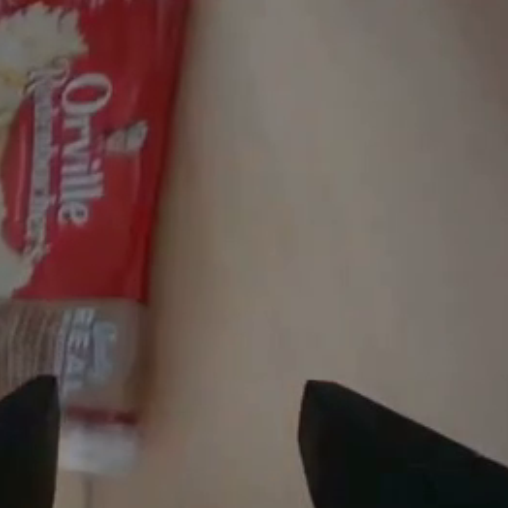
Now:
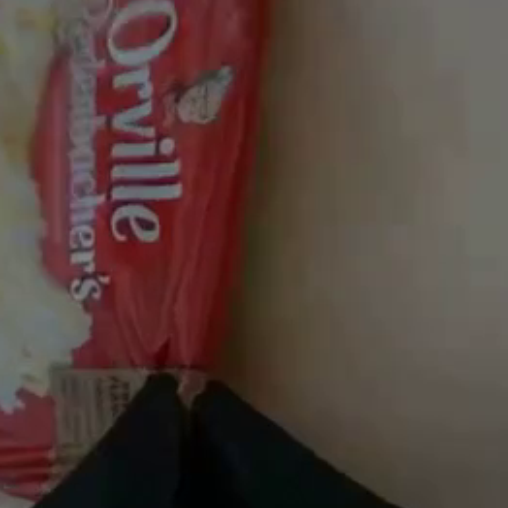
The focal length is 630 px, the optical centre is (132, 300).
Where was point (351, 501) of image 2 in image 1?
on the gripper
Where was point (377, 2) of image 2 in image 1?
[216, 159]
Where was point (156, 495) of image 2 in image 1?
on the gripper
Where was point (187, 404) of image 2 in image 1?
on the gripper
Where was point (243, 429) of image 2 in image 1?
on the gripper
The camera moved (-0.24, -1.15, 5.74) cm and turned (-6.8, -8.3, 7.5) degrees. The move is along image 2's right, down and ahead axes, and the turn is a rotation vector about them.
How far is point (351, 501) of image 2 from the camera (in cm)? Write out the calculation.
In image 1: it moves with the camera, so can't triangulate
Depth by eye ~ 6.4 cm
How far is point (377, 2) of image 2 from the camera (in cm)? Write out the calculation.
In image 1: (216, 159)
Lens distortion: small
Without the rotation = (216, 159) rotated by (6.8, 8.3, -7.5) degrees = (290, 56)
Parallax in x = 290 - 377 = -87 px
Pixels from centre = 290 - 132 = 158 px
Depth = (focal length * move right - pixels from centre * move ahead) / parallax = (630 * (-0.24) - 158 * 5.74) / (-87) = (-151.2 - 906.92) / (-87) = -1058.12 / (-87) = 12.2 cm
